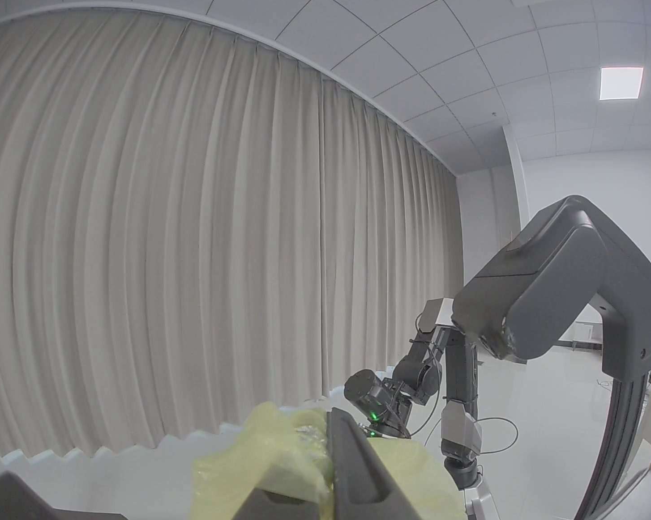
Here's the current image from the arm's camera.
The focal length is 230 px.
Need depth of the surface at x=399, y=241 from the camera. [centimetres] Just the number.
Answer:
251
What's the distance from my viewpoint to the surface at x=321, y=300 (centimetres)? Just the number.
Answer:
171
does the surface at x=176, y=333 sit closer to the lens than the surface at x=361, y=353 does
(yes/no)
Answer:
Yes
Using depth, how far is the surface at x=399, y=241 from the surface at x=297, y=228 (centimetres)? Just the number.
Answer:
136
Camera-to-surface at x=297, y=228 range (centimetres)? Just the number.
Answer:
160
Please give distance of the surface at x=361, y=353 from the surface at x=321, y=300. [centimetres] Just the number.
Answer:
73
What depth does the camera see the surface at x=202, y=179 at (centimetres)? Just the number.
Answer:
123
How far back from the lens is the surface at x=347, y=337 (centimetres)? Just the number.
Answer:
189
